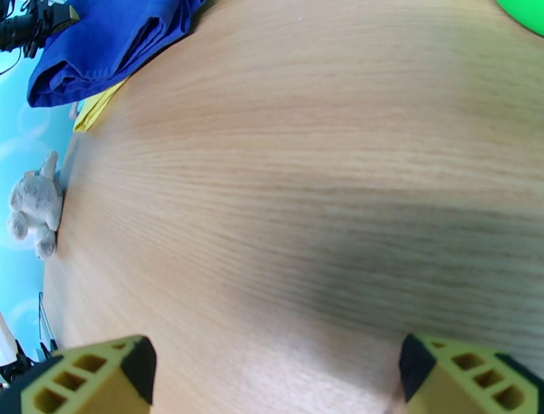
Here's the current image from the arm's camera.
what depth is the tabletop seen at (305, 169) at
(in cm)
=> About 13.7 centimetres.
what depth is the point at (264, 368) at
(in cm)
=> About 12.9 centimetres.
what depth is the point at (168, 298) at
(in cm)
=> About 17.8 centimetres.
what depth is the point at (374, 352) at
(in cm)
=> About 10.2 centimetres.
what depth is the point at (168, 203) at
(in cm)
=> About 19.6 centimetres.
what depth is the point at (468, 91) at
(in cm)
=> About 9.7 centimetres.
